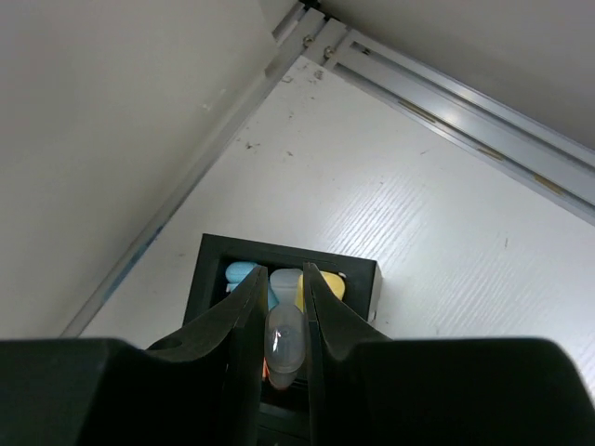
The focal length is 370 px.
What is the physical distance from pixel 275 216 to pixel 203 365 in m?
0.310

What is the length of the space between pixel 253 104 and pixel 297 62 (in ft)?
0.210

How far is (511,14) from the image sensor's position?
269 mm

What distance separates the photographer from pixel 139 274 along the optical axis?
1.250 ft

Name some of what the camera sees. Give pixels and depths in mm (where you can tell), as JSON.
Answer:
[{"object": "metal rail", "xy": [437, 98], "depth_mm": 358}, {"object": "partly covered organiser", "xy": [358, 274], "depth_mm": 199}, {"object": "clear-capped marker", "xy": [282, 344]}]

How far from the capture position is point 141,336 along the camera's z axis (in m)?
0.365

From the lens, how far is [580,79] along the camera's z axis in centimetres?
27.9

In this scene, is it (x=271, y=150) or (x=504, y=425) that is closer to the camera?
(x=504, y=425)

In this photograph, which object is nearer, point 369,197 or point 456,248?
point 456,248

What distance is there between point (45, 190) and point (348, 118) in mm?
270

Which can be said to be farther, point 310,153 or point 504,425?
point 310,153

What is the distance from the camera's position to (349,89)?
36.7 cm

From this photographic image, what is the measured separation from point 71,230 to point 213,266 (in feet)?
0.610

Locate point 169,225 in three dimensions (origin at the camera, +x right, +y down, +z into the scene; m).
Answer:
(-0.136, 0.000, 0.385)

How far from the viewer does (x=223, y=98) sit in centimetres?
38.0

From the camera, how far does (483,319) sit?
0.297 meters

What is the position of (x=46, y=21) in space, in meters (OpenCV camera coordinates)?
(-0.153, -0.123, 0.219)

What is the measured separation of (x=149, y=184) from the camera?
1.209 feet
